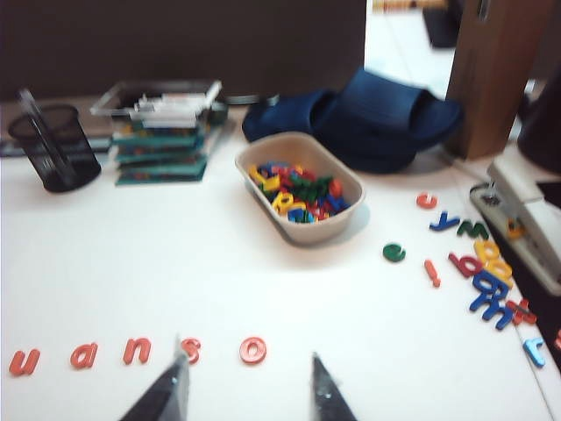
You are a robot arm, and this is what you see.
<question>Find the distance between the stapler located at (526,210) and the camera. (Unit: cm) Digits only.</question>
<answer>40.1</answer>
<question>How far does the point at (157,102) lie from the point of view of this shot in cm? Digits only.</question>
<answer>61.8</answer>
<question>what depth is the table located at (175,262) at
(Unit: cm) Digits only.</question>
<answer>45.8</answer>
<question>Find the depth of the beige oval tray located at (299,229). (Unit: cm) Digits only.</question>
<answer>42.3</answer>
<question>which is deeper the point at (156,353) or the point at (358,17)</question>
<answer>point at (358,17)</answer>
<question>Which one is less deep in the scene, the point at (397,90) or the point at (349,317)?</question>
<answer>point at (349,317)</answer>
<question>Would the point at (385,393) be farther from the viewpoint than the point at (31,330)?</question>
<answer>no</answer>
